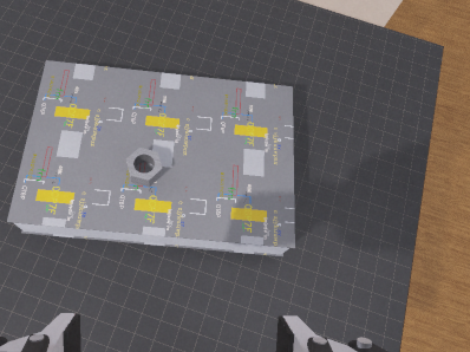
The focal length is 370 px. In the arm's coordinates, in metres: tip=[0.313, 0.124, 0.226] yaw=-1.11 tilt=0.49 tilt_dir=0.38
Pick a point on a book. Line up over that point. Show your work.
Book: pixel (195, 142)
Going straight down, the gripper lands at: (171, 341)
Offset right in the image ≈ 0.016 m
Offset up in the image ≈ 0.161 m
Image right, in the arm's axes = (cos(yaw), sin(yaw)) = (cos(-1.11), sin(-1.11)) = (0.445, -0.896)
Image up, in the arm's axes = (-sin(yaw), cos(yaw)) = (0.896, 0.445)
Move = offset right × image right + offset up × image up = 0.016 × (0.445, -0.896) + 0.161 × (0.896, 0.445) = (0.151, 0.057) m
Goal = tip + move = (0.313, 0.124) + (0.151, 0.057) = (0.464, 0.181) m
Distance to move = √(0.151² + 0.057²) = 0.161 m
Already lined up (within 0.02 m)? 0.161 ≥ 0.02, so no
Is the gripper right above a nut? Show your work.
Nut: pixel (141, 158)
Going straight down, the gripper lands at: (171, 341)
Offset right in the image ≈ -0.029 m
Offset up in the image ≈ 0.139 m
Image right, in the arm's axes = (cos(yaw), sin(yaw)) = (cos(-1.11), sin(-1.11)) = (0.445, -0.896)
Image up, in the arm's axes = (-sin(yaw), cos(yaw)) = (0.896, 0.445)
Move = offset right × image right + offset up × image up = -0.029 × (0.445, -0.896) + 0.139 × (0.896, 0.445) = (0.112, 0.088) m
Goal = tip + move = (0.313, 0.124) + (0.112, 0.088) = (0.425, 0.212) m
Distance to move = √(0.112² + 0.088²) = 0.142 m
Lined up (within 0.02 m)? 0.142 ≥ 0.02, so no
